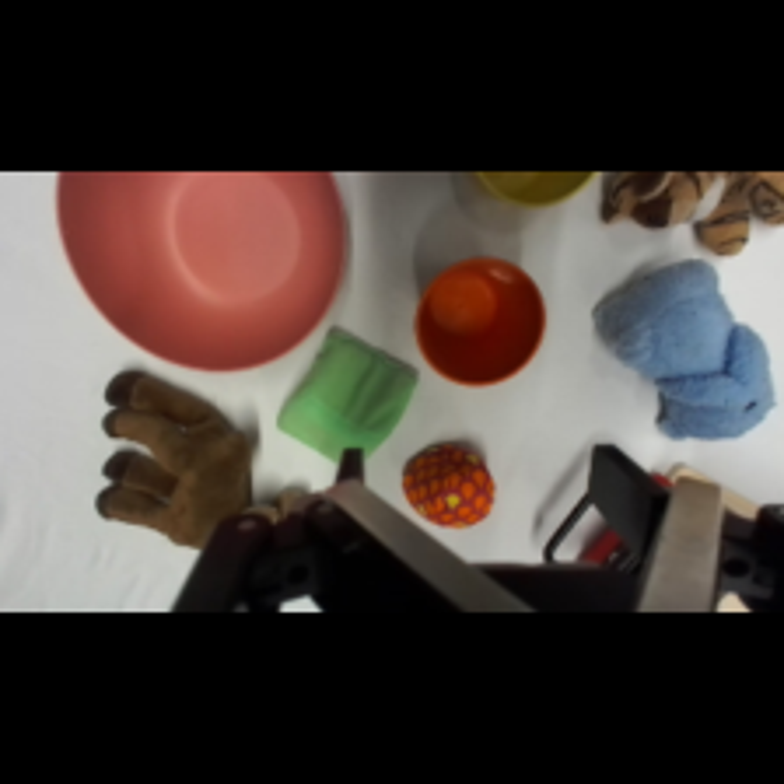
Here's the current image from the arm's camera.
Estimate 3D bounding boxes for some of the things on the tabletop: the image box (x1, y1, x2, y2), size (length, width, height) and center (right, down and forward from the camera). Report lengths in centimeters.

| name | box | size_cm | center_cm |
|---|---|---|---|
| blue plush toy | [595, 262, 774, 441] | [13.6, 7.8, 6.7] | [21.7, -2.5, 31.5] |
| brown plush toy | [98, 374, 252, 550] | [12.1, 12.0, 5.5] | [-17.4, 5.4, 34.6] |
| green cloth bag | [280, 329, 416, 462] | [9.5, 7.9, 5.0] | [-3.5, 1.0, 33.5] |
| orange textured ball | [402, 444, 497, 528] | [6.7, 5.9, 5.5] | [4.8, 7.3, 35.2] |
| orange cup | [416, 259, 546, 388] | [8.0, 7.1, 7.5] | [5.8, -5.0, 30.2] |

